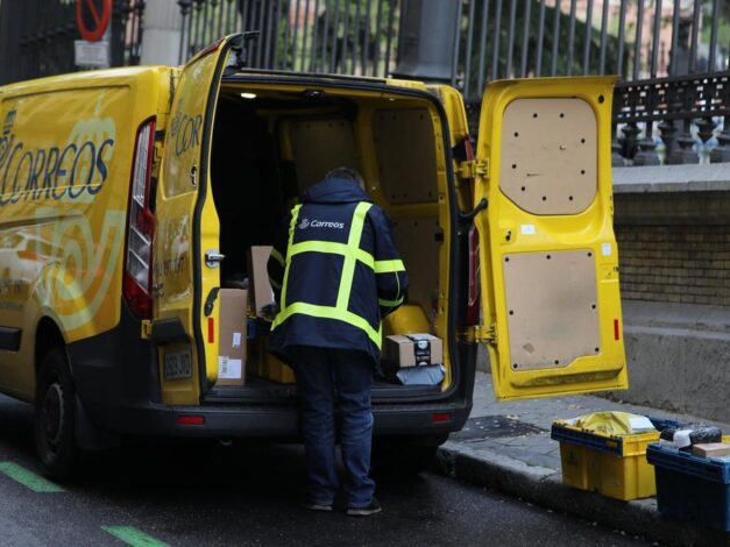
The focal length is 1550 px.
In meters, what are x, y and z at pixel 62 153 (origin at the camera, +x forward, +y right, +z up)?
(8.00, -1.56, 0.62)

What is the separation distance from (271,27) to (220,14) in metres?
1.39

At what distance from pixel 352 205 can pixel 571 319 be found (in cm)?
121

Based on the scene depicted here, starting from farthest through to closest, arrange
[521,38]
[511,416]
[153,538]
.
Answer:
[521,38]
[511,416]
[153,538]

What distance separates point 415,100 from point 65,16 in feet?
45.8

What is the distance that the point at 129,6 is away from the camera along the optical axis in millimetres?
19343

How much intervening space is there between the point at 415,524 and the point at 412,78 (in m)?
3.08

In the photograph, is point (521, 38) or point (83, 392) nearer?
point (83, 392)

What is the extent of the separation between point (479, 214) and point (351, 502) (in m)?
1.52

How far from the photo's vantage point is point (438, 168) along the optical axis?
7838 mm

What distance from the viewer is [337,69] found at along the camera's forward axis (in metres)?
14.4

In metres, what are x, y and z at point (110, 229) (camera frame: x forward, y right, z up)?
(7.23, -1.19, 0.20)

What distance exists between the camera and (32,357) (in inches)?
317

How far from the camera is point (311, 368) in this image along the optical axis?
23.6 ft

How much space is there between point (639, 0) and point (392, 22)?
3382 mm

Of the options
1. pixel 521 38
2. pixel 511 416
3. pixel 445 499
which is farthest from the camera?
pixel 521 38

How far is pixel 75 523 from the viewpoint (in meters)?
6.85

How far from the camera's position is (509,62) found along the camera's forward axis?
1184 cm

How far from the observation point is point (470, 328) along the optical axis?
7697 millimetres

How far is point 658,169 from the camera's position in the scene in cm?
1014

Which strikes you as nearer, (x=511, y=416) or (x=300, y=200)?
(x=300, y=200)

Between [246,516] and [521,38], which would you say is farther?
[521,38]

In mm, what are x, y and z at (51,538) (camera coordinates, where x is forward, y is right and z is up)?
(6522, -1318, -1115)
